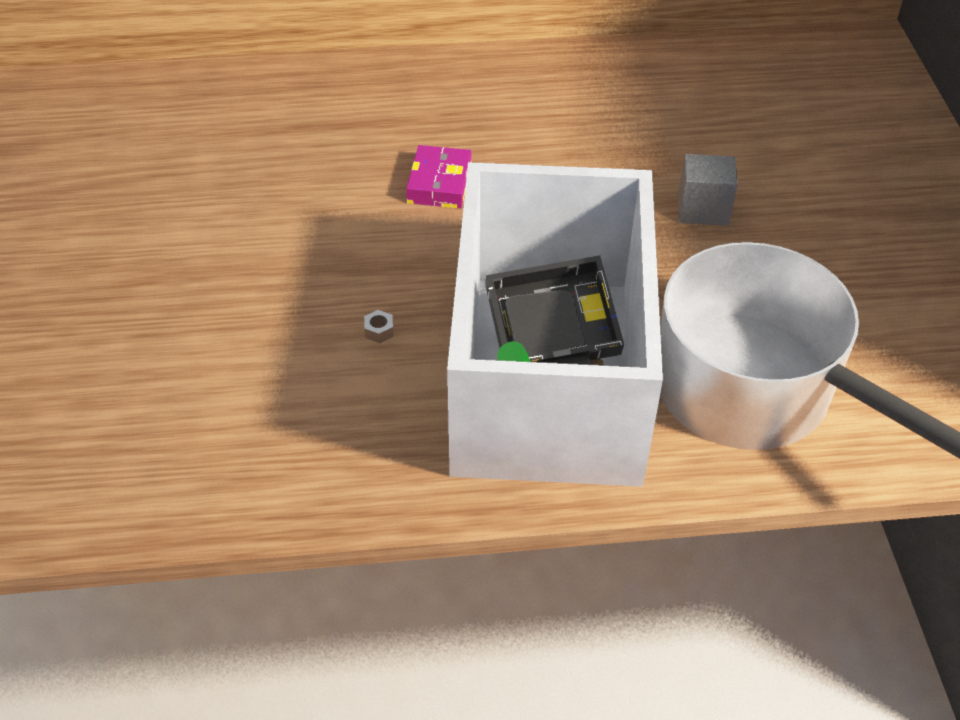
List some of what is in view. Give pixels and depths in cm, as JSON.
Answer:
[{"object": "pot", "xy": [766, 337], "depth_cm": 139.1}, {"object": "nut", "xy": [378, 332], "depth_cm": 137.5}]

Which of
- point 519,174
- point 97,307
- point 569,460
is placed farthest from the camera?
point 97,307

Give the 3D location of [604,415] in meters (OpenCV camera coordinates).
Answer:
(0.120, 0.053, 1.174)

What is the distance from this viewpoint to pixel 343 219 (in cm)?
152.4

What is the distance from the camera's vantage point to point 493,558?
197.5 cm

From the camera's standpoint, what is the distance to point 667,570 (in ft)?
6.437

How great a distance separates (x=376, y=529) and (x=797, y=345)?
1.724 feet

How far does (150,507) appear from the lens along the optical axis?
1.237 metres

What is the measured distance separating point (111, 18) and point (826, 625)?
139.0cm

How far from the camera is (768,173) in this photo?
1.588 metres

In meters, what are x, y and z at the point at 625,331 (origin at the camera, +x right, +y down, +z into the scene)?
(0.167, -0.033, 1.397)

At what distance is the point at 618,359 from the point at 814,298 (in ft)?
0.736

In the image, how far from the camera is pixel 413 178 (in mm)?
1538

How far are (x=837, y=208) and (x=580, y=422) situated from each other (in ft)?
1.852

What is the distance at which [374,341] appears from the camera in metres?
1.388

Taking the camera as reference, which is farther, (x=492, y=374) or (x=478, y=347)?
(x=478, y=347)

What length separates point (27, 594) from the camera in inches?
75.80

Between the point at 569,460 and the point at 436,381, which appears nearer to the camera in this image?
the point at 569,460
